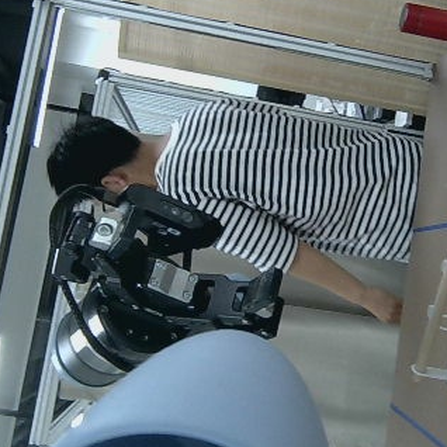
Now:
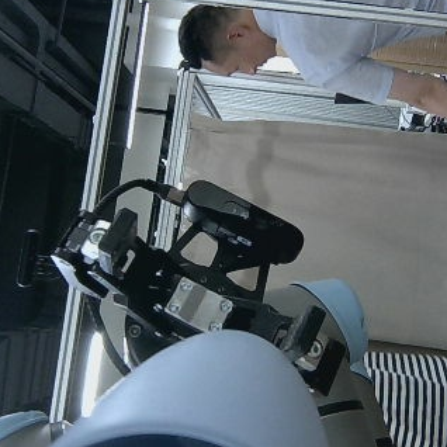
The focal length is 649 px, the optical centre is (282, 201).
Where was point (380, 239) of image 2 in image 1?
hidden
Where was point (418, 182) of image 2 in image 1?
hidden
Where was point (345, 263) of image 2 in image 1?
hidden
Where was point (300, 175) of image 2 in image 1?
hidden
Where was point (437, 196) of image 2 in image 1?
hidden
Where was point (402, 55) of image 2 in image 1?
[322, 81]
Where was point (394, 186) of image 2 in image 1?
hidden
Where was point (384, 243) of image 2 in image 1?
hidden
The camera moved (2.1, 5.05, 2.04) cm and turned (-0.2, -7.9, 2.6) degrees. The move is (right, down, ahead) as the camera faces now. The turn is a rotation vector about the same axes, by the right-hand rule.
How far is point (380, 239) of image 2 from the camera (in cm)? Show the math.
In image 1: hidden, so can't triangulate
Estimated depth ≈ 202.3 cm
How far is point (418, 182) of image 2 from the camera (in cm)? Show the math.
In image 1: hidden, so can't triangulate
Estimated depth ≈ 202.9 cm
